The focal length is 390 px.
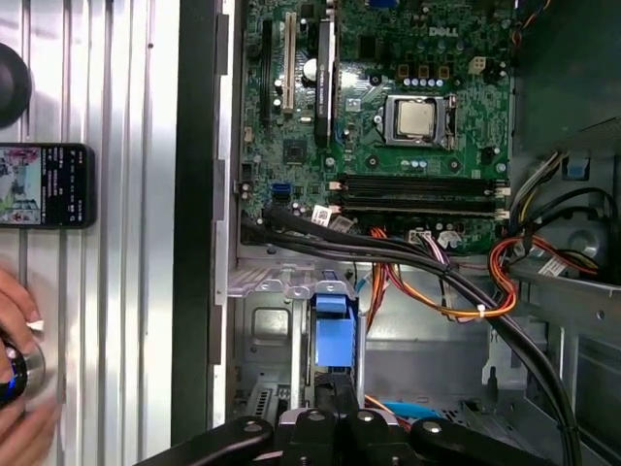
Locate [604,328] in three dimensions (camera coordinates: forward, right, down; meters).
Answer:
(0.230, 0.179, 0.055)

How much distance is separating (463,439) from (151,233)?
0.34 meters

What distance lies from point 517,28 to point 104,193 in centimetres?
41.3

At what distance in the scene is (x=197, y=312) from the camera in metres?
0.20

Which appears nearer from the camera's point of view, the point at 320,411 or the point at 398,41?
the point at 320,411

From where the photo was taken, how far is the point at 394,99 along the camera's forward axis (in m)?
0.35

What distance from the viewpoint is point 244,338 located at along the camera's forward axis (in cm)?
36.6

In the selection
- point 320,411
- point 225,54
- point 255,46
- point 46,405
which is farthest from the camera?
point 46,405

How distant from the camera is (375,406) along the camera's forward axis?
264mm

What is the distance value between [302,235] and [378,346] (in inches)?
5.79

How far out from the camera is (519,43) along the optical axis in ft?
1.14

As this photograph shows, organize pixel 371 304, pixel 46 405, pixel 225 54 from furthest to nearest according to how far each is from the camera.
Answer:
pixel 46 405 > pixel 371 304 > pixel 225 54

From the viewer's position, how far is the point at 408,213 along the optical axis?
0.34 metres

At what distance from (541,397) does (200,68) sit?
1.122ft

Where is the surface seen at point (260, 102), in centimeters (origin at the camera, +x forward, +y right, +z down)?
(34.5, -4.5, -12.2)

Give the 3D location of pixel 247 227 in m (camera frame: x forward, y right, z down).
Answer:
(0.332, -0.054, -0.009)

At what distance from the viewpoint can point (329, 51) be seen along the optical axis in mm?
280

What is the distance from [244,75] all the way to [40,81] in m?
0.20

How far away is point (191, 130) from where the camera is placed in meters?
0.19

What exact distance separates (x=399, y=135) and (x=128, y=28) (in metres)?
0.28

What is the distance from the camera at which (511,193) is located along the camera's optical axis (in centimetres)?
36.0

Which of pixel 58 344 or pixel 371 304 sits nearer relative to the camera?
pixel 371 304
